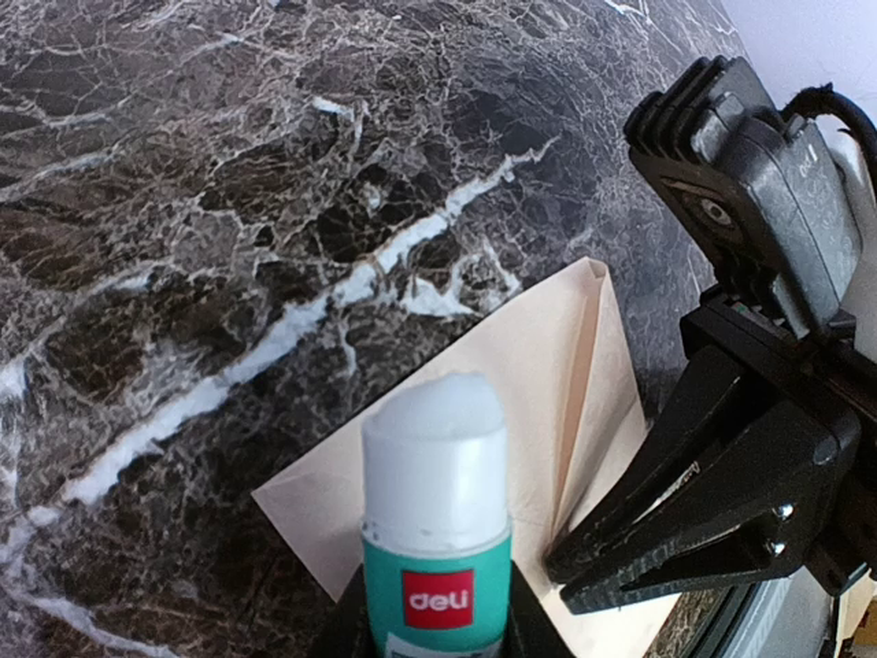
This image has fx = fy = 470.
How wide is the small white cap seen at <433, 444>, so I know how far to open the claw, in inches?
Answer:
0.8
